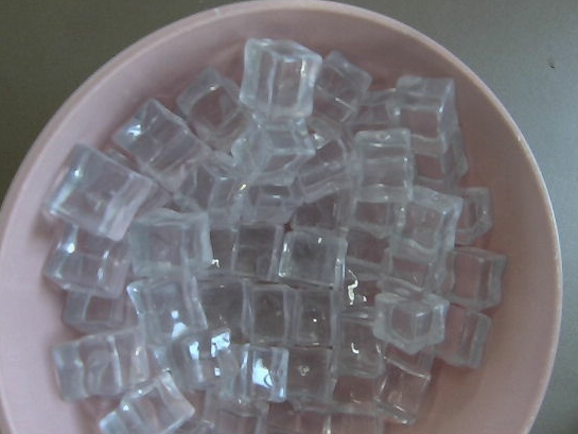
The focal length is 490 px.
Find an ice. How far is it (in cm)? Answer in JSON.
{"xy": [99, 194], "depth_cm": 15.4}
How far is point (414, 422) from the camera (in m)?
0.223
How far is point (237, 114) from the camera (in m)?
0.179
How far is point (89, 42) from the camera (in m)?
0.229
